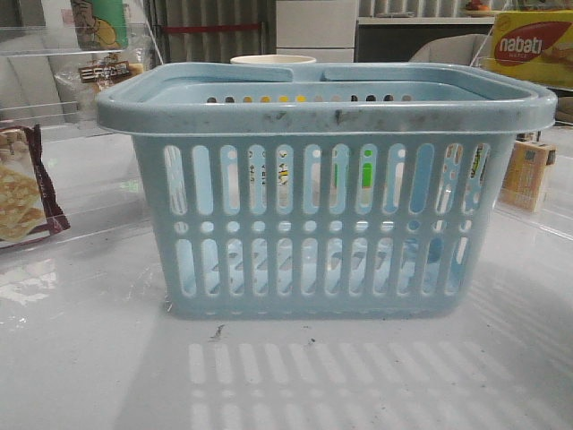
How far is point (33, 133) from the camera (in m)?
0.48
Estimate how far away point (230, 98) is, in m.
0.47
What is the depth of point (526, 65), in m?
0.60
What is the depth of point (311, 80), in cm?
47.7
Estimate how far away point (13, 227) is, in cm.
46.5
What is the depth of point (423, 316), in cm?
37.3
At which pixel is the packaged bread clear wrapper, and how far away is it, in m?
(79, 76), 0.546 m
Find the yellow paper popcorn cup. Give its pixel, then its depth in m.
(252, 60), 0.668 m
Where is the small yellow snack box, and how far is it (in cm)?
(523, 179), 53.9 cm
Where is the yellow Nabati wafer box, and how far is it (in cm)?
(537, 46), 58.3 cm
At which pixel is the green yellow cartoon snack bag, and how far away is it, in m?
(98, 24), 0.585 m
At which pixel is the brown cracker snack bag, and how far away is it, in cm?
(29, 211), 47.3 cm
